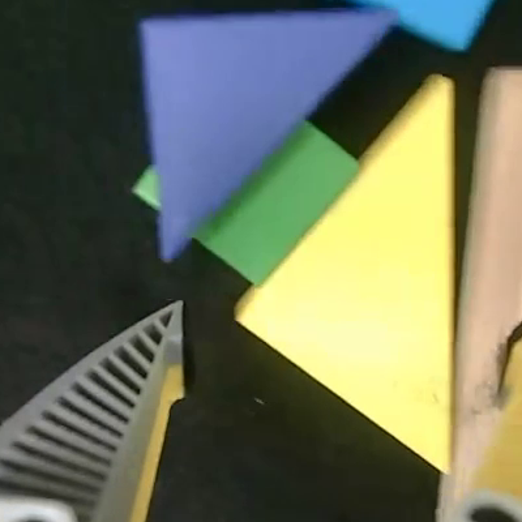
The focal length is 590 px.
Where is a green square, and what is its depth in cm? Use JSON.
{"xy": [283, 199], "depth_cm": 12.5}
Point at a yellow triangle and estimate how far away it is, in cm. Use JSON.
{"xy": [356, 306], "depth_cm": 13.6}
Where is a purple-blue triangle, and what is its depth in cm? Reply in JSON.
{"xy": [235, 80], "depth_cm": 10.9}
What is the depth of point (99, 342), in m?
0.143
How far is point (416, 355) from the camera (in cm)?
14.0
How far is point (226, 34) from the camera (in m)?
0.107
